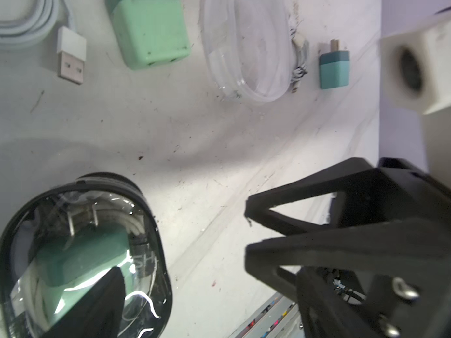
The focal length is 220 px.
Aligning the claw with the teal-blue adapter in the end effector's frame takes 166 mm to the right and 50 mm up.
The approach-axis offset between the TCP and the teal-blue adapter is 259 mm.
